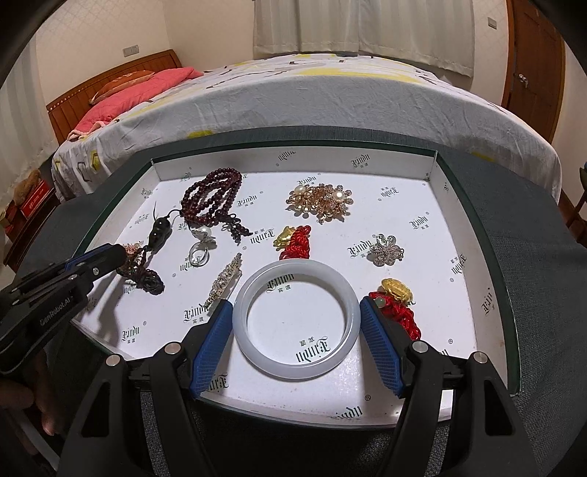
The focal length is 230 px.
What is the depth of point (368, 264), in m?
0.140
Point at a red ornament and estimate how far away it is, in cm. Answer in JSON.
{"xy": [394, 310], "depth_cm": 10.8}
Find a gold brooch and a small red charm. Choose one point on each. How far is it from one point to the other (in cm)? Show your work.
Gold brooch: at (325, 201), depth ≈ 17.0 cm
Small red charm: at (298, 249), depth ≈ 14.6 cm
Offset in the image plane ≈ 4.2 cm
Depth offset = 17.0 - 14.6 = 2.4 cm
Total distance = √(offset in the image plane² + depth offset²) = √(4.2² + 2.4²) = 4.8 cm
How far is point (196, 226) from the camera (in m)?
0.179
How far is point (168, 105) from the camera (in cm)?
39.4
